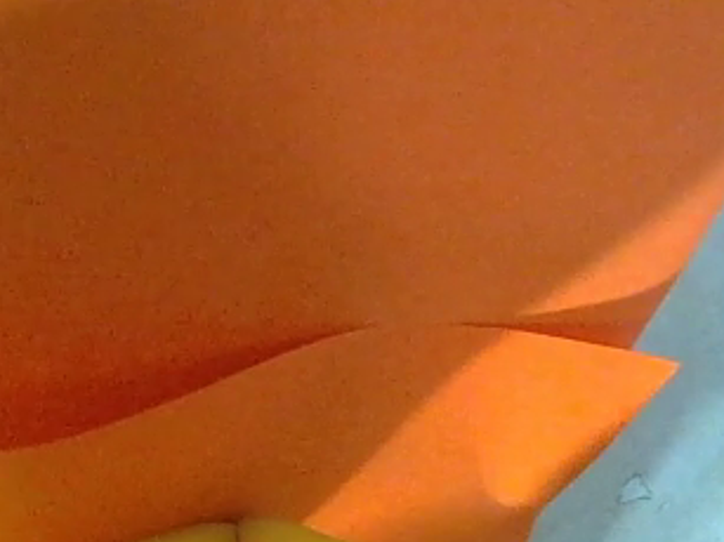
The spot at (206, 385) closer than 2in to the lens?
no
What is the distance between the camera and the spot at (409, 470)? Roughly is fine.
4in
Now determine: the spot at (244, 241) or the spot at (496, 406), which is farther from the camera?
the spot at (496, 406)
does the camera sit more than 6in from the spot at (244, 378)
no
How far does the spot at (303, 260) lie from the point of view of this shot? Roughly is fine.
3in
distance camera the spot at (331, 93)
Roughly is fine.
3in
